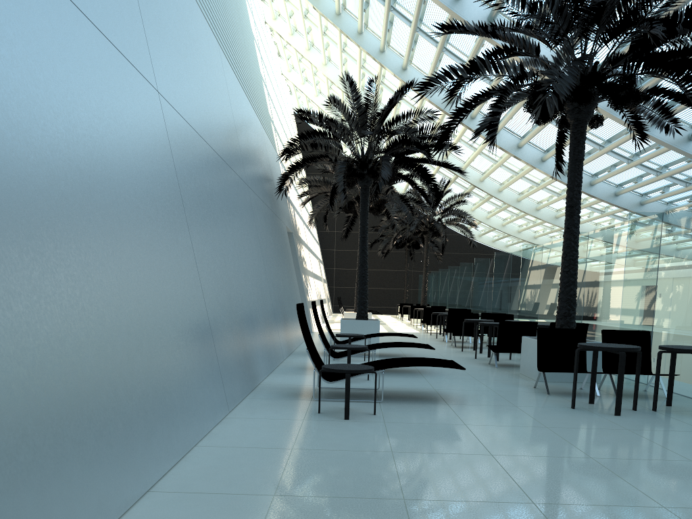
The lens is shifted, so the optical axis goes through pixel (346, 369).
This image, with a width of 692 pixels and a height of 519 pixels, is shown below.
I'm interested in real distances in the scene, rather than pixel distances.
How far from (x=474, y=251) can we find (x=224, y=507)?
3803 centimetres

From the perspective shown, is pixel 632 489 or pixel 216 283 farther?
pixel 216 283

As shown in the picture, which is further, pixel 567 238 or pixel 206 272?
pixel 567 238

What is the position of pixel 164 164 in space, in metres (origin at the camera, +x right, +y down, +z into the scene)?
(-1.71, -1.93, 5.54)

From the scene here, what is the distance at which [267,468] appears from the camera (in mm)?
4296

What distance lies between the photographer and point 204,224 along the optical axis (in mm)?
6722

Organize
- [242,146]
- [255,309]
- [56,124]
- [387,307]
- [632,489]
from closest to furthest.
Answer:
[56,124], [632,489], [255,309], [242,146], [387,307]

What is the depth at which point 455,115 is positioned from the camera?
10.2 meters

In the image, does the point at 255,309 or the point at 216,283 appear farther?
the point at 255,309

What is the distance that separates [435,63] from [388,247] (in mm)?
19577

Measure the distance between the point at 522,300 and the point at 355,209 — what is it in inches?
341

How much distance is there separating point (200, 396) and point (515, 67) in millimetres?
7451

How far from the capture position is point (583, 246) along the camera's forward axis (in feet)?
38.7

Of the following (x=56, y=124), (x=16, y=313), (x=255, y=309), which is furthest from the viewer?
(x=255, y=309)

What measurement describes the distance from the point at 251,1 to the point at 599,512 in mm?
21751

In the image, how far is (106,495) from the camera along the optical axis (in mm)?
3177

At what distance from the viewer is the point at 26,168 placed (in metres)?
2.99

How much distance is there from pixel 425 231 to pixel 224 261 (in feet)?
70.5

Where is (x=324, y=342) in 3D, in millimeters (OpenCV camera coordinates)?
(-357, -426, 9578)

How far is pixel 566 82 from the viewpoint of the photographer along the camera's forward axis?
769 centimetres

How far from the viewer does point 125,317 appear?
3905mm

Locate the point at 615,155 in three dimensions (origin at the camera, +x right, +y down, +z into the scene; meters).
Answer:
(8.09, -6.41, 17.69)

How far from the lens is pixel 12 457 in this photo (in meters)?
2.43
